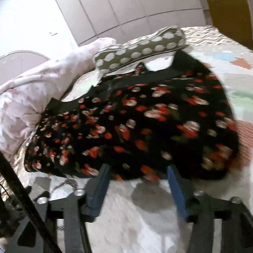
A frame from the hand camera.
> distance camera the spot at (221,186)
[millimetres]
113 mm
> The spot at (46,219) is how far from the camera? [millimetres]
49 mm
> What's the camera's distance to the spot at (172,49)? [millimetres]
461 mm
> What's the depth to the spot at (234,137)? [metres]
0.112 m
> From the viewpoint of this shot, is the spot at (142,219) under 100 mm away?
no
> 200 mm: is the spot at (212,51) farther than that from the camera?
yes
